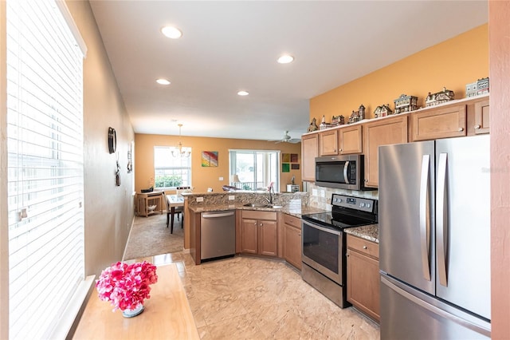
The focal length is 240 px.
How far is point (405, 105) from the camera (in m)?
2.303
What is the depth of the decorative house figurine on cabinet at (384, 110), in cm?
252.9
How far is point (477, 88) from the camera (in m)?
1.790
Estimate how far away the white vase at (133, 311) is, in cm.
110.6
